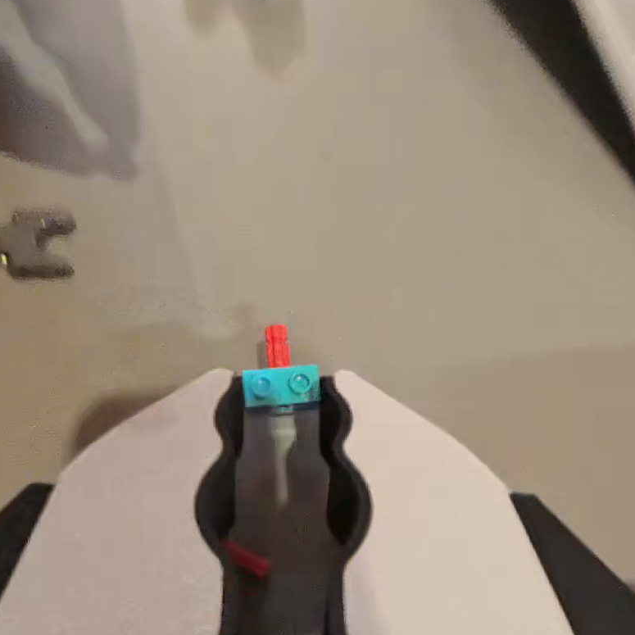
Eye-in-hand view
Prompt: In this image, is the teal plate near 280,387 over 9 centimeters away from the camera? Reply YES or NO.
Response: YES

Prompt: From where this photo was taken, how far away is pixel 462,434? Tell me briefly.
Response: 16.0 centimeters or so.

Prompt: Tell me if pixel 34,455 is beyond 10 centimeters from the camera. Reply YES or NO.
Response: YES

